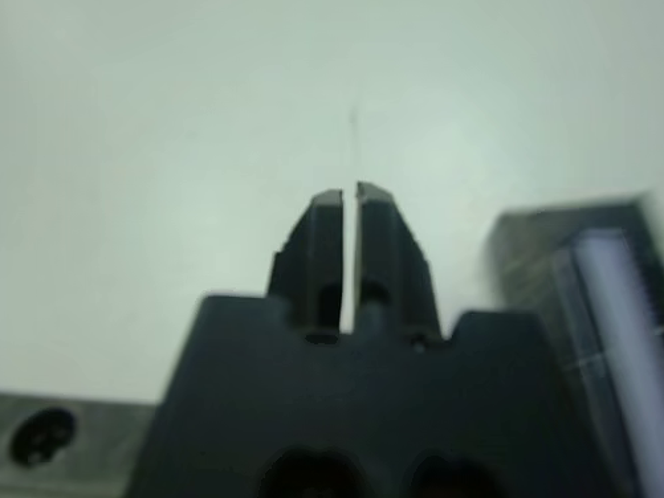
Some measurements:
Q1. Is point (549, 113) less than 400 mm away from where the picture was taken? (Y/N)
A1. Y

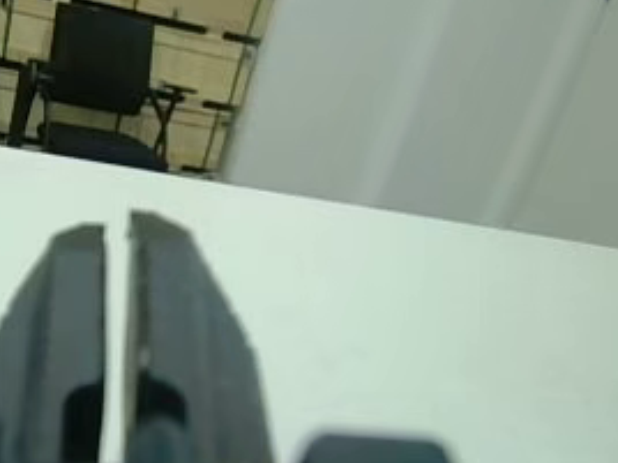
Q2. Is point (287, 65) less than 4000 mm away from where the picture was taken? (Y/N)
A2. Y

